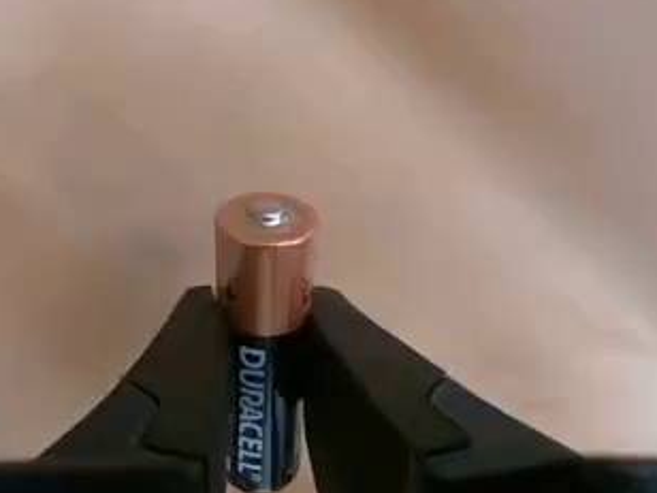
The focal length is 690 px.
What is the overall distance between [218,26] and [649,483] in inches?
3.33

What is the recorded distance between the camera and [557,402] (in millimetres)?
137

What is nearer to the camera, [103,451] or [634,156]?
[103,451]

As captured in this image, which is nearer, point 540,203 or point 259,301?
point 259,301

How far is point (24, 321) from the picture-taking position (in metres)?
0.127

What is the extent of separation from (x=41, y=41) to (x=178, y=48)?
0.072ft

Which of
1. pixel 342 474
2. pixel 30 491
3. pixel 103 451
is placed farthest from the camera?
pixel 342 474

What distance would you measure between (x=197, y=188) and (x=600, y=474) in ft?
0.280

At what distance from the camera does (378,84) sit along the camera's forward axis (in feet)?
0.353

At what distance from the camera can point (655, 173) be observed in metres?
0.116

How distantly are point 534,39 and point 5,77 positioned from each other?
0.268 ft

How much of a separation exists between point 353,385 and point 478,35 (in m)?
0.057

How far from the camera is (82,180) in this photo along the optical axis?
11.3 cm

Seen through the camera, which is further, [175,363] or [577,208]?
[577,208]

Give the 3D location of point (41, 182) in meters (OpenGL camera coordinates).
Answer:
(-0.050, 0.011, -0.113)

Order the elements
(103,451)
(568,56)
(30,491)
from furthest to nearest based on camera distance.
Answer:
(568,56)
(103,451)
(30,491)

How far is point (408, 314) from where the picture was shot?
0.127 m

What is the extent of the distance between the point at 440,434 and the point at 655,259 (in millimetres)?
72

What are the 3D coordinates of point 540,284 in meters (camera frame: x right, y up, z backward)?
(0.035, -0.006, -0.125)

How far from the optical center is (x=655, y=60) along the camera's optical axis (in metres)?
0.107

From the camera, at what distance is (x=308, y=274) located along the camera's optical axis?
3.71 inches

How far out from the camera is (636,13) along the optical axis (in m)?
0.104

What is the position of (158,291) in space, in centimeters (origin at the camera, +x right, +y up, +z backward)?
(-3.1, -0.8, -12.4)
